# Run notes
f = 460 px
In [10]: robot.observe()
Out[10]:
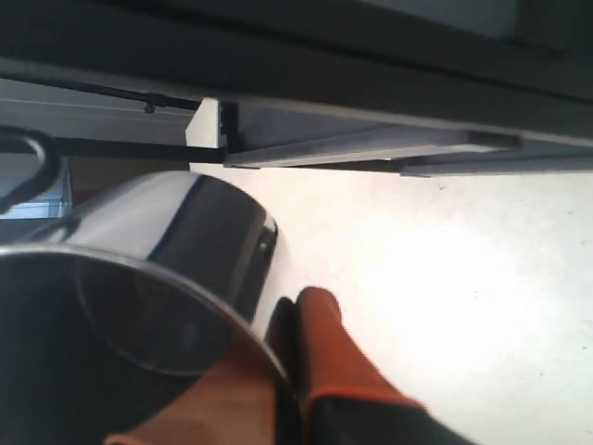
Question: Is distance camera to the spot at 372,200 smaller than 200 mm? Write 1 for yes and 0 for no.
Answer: 0

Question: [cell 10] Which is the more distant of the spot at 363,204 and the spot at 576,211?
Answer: The spot at 363,204 is further.

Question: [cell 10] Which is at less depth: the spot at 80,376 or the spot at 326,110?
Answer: That would be the spot at 326,110.

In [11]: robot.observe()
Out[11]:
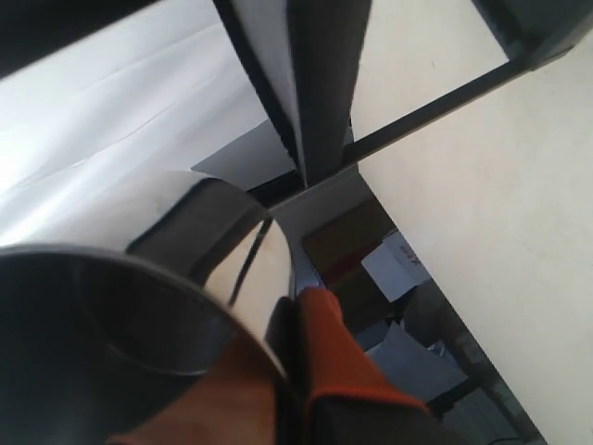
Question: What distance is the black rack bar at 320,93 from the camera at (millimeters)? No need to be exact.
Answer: The black rack bar at 320,93 sits about 150 mm away.

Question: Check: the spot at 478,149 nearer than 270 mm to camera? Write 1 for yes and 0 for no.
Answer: 0

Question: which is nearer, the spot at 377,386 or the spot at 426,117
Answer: That would be the spot at 377,386.

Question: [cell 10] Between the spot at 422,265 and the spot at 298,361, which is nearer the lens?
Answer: The spot at 298,361 is closer.

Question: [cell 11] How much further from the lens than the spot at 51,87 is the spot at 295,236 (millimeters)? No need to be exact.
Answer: Something like 1391 mm.

